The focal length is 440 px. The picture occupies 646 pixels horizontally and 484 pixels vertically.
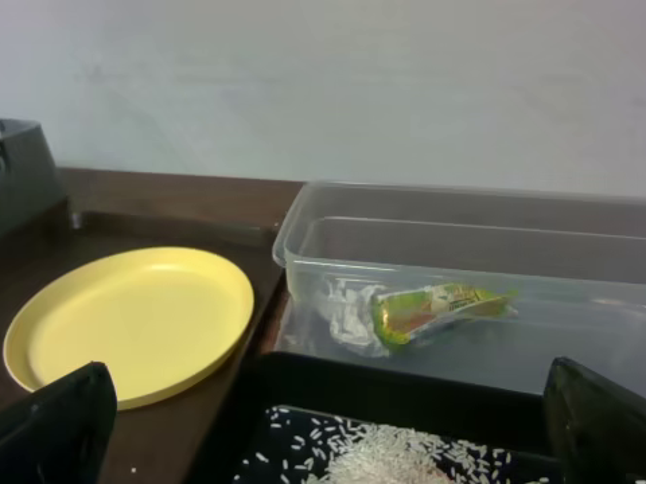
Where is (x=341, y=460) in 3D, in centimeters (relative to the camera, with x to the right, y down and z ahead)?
(1.1, 12.8, 25.4)

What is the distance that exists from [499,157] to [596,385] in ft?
1.730

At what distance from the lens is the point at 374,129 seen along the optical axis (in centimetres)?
56.6

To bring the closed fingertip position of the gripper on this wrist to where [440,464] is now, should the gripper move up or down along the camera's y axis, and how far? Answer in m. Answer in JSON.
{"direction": "down", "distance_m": 0.094}

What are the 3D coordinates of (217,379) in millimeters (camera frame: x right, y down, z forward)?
(-74, 97, 306)

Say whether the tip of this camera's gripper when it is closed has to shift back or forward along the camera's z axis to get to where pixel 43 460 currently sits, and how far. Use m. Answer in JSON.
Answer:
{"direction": "back", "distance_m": 0.017}

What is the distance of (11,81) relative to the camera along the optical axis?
61.8 cm

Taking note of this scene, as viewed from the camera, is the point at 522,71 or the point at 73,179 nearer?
the point at 522,71

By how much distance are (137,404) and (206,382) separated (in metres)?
0.045

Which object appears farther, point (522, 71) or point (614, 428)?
point (522, 71)

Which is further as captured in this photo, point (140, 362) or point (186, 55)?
point (186, 55)

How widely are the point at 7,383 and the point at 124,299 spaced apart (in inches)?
4.13

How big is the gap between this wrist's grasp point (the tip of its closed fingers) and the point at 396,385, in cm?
18.2

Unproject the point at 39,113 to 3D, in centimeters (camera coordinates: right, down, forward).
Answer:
(-41.9, -19.0, 63.6)

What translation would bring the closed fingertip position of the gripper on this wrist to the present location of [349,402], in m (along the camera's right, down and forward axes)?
(0.017, 0.067, 0.181)

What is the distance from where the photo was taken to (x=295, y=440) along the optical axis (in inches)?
10.49

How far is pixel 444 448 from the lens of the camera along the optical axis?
25.9 centimetres

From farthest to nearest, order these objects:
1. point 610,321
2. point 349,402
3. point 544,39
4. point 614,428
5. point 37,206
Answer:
point 37,206 > point 544,39 > point 610,321 > point 349,402 > point 614,428

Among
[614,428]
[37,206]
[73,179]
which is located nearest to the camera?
[614,428]

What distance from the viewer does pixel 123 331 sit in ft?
1.141

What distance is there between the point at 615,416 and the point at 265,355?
0.231m

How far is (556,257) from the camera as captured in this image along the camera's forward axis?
0.363 meters

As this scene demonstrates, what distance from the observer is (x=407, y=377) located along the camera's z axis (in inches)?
10.26

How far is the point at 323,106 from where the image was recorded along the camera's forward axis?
56.2 cm

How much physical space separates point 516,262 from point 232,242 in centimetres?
28.3

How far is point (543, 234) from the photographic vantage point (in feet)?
1.169

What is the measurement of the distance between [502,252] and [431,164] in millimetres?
236
